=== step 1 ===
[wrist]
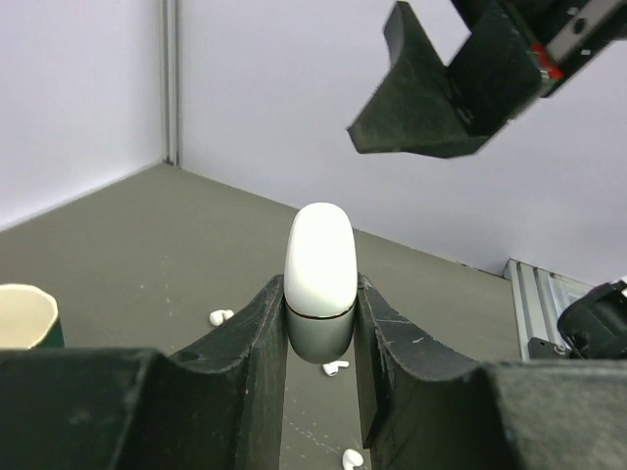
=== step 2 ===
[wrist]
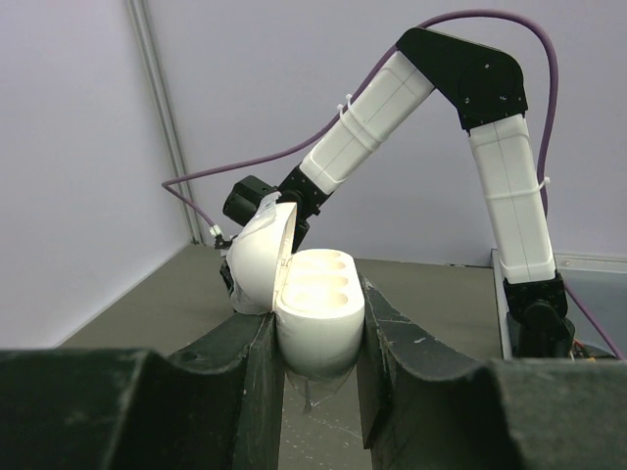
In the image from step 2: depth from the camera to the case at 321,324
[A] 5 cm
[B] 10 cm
B
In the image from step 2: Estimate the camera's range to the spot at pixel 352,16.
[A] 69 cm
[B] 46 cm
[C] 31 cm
A
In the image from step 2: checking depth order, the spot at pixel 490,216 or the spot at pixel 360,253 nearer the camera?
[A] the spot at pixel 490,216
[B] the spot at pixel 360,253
A
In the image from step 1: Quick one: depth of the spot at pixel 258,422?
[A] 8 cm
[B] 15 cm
A
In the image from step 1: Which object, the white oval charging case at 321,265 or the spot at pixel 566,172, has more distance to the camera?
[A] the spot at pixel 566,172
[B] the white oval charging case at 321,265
A
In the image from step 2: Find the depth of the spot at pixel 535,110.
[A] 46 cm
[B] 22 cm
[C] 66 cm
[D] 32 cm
C
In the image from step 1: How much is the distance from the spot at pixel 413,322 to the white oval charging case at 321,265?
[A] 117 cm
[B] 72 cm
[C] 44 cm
C
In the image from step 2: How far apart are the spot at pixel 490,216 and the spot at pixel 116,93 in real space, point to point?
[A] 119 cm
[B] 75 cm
B
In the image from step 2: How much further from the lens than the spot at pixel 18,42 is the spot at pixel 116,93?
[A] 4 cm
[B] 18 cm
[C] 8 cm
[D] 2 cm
B
